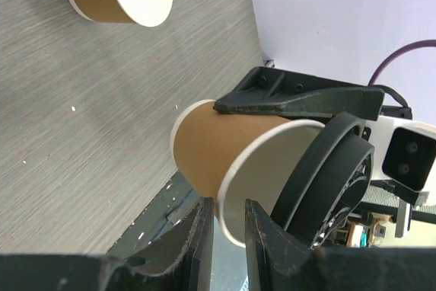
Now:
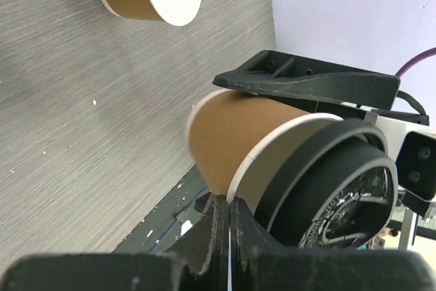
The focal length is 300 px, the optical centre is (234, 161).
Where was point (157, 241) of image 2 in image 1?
[149, 243]
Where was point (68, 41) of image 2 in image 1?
[40, 49]
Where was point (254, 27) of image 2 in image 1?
[235, 23]
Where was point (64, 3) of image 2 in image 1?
[33, 10]
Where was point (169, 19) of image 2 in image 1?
[141, 21]
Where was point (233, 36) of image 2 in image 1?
[213, 34]
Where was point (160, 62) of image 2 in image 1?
[139, 64]
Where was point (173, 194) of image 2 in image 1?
[163, 195]
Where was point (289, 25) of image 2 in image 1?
[271, 19]
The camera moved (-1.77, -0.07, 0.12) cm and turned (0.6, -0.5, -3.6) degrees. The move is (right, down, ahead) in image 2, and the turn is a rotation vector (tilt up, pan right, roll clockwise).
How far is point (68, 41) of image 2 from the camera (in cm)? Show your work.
Match in image 1: (40, 49)
Lens distortion: small
With the camera's turn undone = (40, 49) rotated by (-0.6, 0.5, 3.6) degrees = (52, 41)
Disparity in x = 52 - 68 = -16 px
Pixels from centre = 52 - 234 = -182 px
Depth = (focal length * move right - pixels from centre * move ahead) / disparity = (300 * (-1.77) - (-182) * 0.12) / (-16) = (-531 - (-21.84)) / (-16) = -509.16 / (-16) = 31.8 cm
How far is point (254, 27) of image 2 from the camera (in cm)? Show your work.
Match in image 1: (235, 23)
Lens distortion: small
With the camera's turn undone = (235, 23) rotated by (-0.6, 0.5, 3.6) degrees = (246, 27)
Disparity in x = 246 - 254 = -8 px, too small to triangulate
Depth by eye ≈ 64.6 cm
